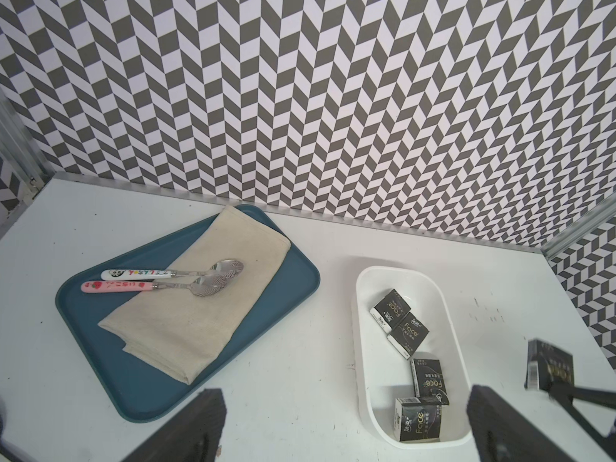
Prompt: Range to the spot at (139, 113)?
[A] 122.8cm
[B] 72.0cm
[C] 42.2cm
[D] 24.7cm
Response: [C]

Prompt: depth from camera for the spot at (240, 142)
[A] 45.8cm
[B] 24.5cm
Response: [A]

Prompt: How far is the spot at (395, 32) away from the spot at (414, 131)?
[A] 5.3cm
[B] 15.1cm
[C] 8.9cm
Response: [B]

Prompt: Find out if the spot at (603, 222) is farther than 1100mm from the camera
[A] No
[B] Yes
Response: [A]

